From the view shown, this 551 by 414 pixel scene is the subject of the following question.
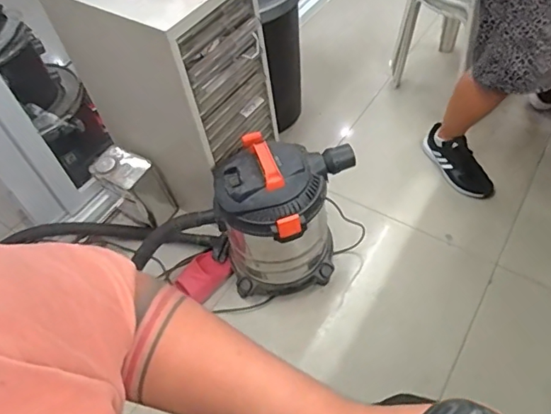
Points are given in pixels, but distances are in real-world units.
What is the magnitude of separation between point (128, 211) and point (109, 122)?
275mm

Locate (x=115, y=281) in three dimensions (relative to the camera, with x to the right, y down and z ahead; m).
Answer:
(-0.127, 0.058, 0.403)

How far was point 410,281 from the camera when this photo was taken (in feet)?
4.368

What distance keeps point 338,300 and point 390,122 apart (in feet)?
2.239

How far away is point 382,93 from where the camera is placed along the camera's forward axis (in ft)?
5.772

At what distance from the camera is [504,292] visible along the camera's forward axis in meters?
1.274

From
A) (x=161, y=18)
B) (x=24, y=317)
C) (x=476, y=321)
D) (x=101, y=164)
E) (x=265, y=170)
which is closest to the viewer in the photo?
(x=24, y=317)

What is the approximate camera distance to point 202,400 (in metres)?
0.394

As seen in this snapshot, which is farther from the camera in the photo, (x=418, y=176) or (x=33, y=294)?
(x=418, y=176)

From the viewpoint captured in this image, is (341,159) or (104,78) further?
(104,78)

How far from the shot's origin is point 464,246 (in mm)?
1360

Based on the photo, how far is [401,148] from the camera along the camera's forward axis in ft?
5.123

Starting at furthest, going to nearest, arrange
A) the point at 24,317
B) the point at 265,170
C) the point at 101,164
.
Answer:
1. the point at 101,164
2. the point at 265,170
3. the point at 24,317

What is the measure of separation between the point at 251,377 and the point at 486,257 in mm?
1119

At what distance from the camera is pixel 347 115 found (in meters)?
1.758

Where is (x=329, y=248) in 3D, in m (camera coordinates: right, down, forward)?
(0.151, 0.112, 1.343)

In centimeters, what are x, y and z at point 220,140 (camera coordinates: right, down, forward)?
(-13.8, -17.0, 124.0)

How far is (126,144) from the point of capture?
1508 mm

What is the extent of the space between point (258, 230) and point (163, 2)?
20.20 inches

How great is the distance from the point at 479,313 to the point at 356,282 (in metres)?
0.329

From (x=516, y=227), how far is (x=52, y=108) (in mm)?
1455

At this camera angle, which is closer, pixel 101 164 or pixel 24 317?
pixel 24 317

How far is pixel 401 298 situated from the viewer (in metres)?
1.311
